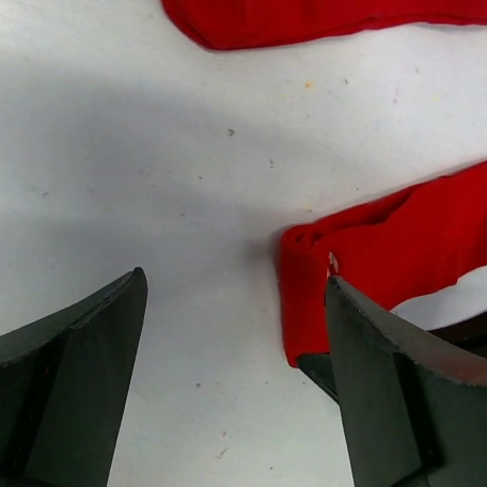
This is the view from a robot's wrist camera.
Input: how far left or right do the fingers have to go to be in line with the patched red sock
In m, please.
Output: right by 0.049
